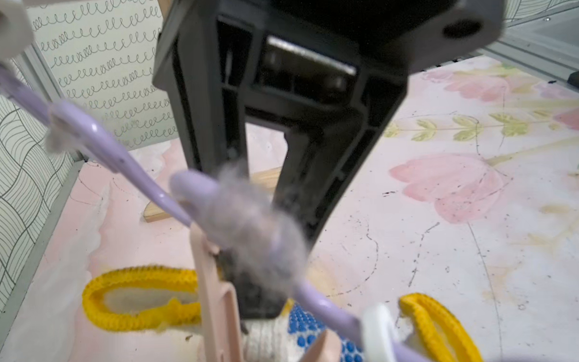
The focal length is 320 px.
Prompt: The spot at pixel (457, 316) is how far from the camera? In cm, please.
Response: 27.3 cm

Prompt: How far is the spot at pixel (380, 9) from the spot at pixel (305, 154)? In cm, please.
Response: 4.4 cm

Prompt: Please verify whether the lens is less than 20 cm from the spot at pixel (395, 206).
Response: no

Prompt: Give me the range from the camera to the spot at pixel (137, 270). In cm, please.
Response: 9.3 cm

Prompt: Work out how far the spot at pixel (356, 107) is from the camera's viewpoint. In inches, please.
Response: 3.8 in

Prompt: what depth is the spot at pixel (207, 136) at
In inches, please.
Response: 3.3 in

